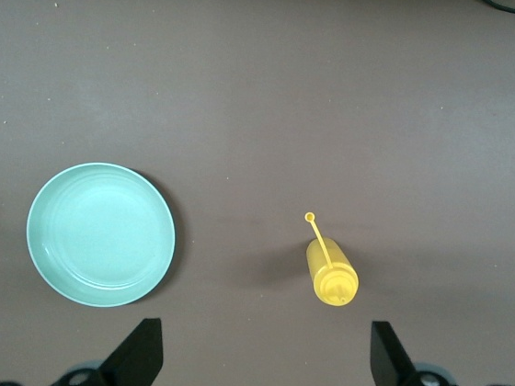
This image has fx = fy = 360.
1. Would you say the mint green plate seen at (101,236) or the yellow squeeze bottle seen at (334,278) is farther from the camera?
The mint green plate
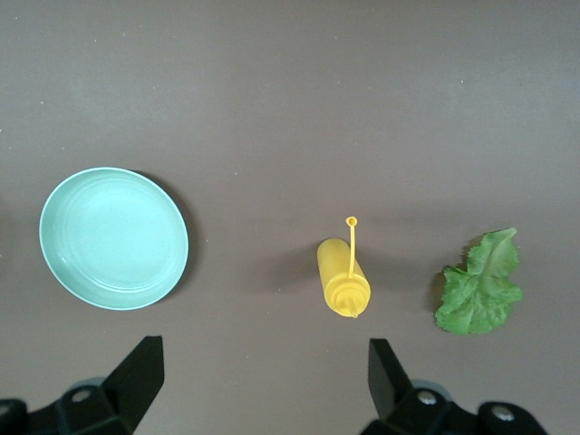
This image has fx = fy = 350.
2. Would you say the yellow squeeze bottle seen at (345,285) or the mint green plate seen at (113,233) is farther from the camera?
The mint green plate
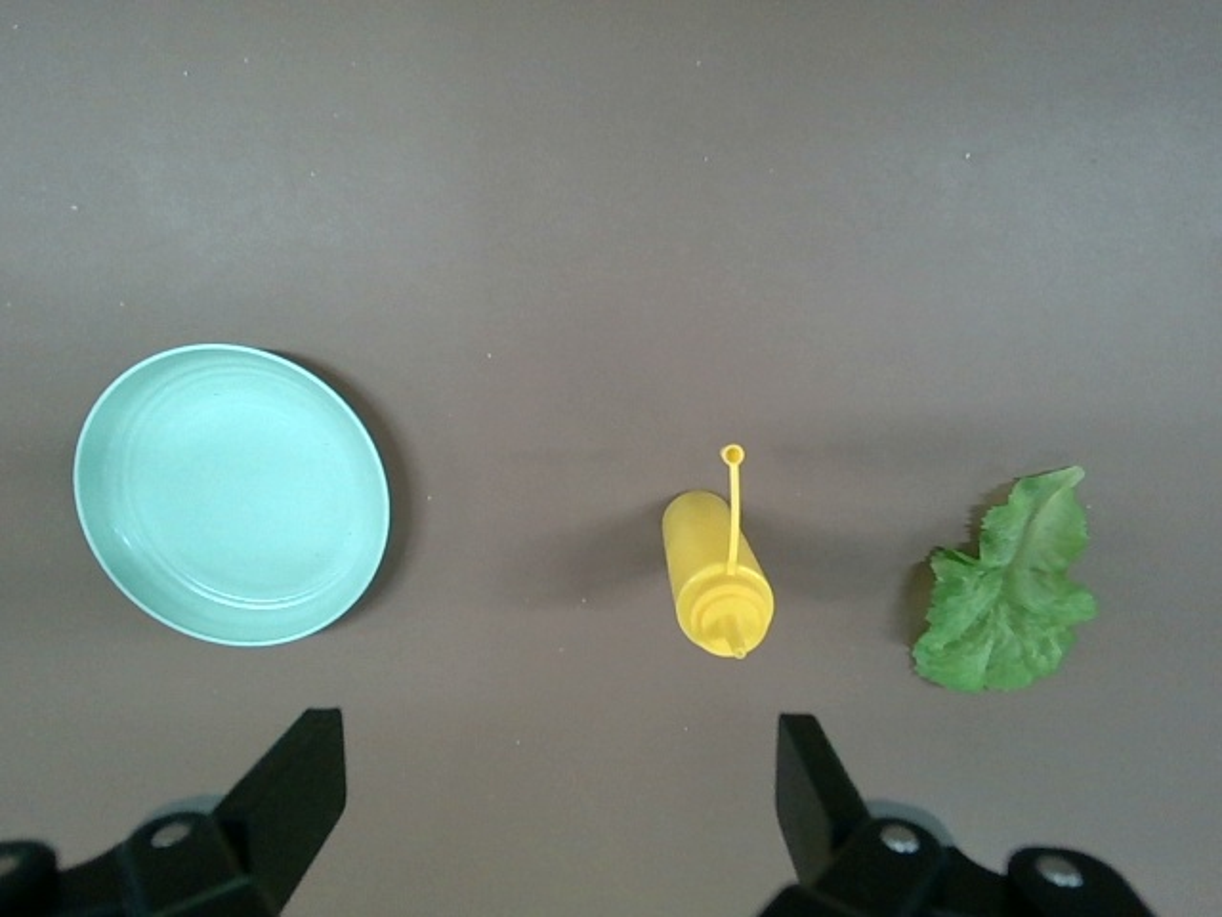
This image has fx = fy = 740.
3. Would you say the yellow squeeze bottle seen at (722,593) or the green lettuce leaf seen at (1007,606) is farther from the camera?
The green lettuce leaf
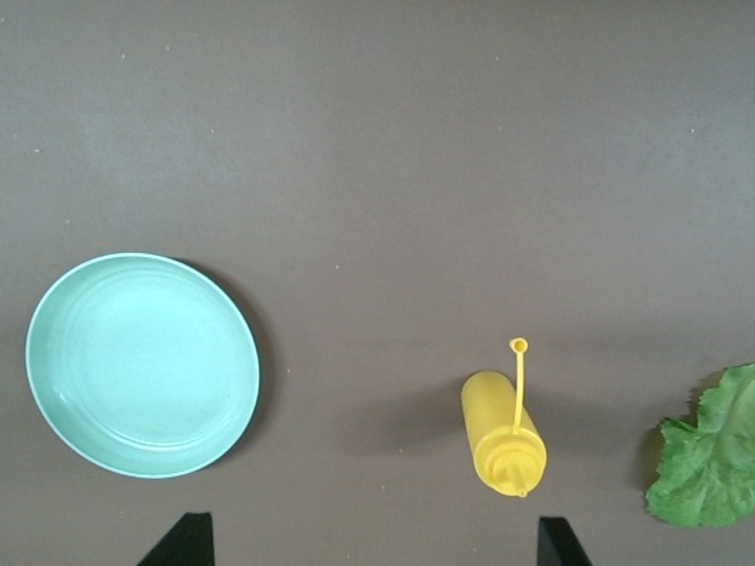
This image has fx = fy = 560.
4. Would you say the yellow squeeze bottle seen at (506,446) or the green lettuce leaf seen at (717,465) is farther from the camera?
The green lettuce leaf
